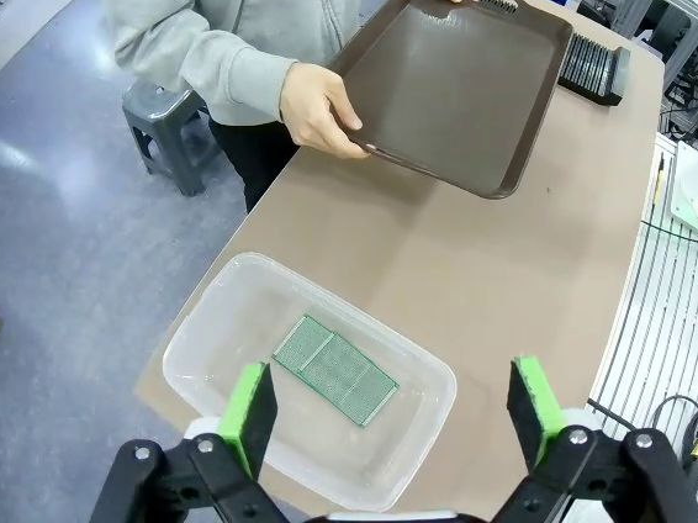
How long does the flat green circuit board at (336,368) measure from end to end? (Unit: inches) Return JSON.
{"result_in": 6}
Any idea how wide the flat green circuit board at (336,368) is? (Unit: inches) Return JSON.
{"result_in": 3}
